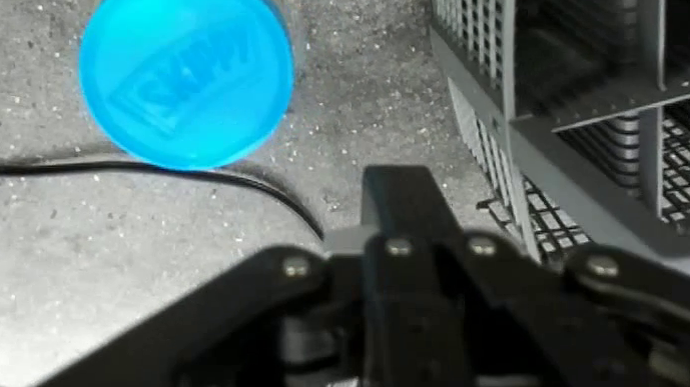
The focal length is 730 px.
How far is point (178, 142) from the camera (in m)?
0.26
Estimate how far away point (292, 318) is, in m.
0.12
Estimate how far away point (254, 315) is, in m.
0.11
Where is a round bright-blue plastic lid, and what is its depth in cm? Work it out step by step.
Position in the image: (186, 59)
Opposite edges: (79, 66), (293, 66)
Span in pixels = 293 - 79 = 214 px
Real span ≈ 7.2 cm
Depth = focal length × real span / span in pixels = 730 × 7.2 / 214 = 24.6 cm
